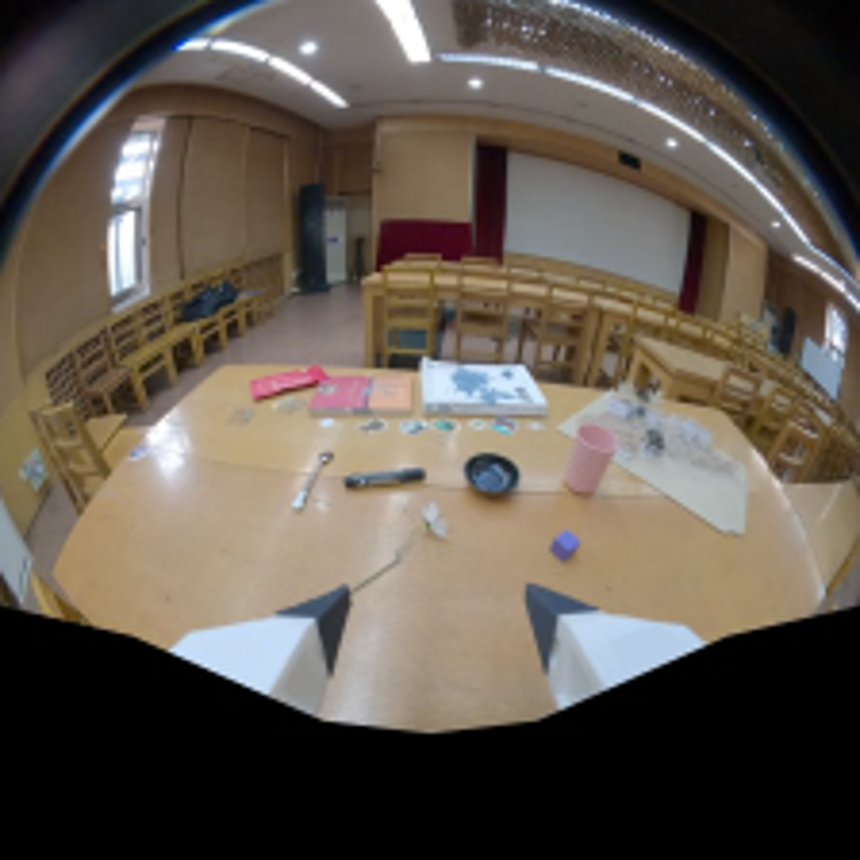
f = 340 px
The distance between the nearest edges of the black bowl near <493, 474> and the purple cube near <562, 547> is 4.6 inches.
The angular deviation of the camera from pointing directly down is 55 deg.
